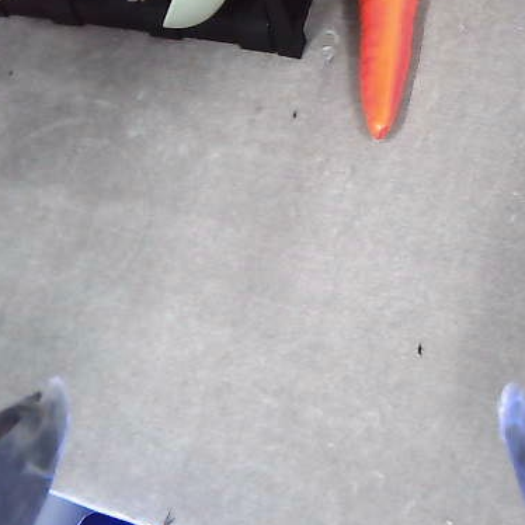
The axial distance from the jaws to the carrot at (386, 31) is 10.9 in.
In this image, the carrot at (386, 31) sits on the gripper's right.
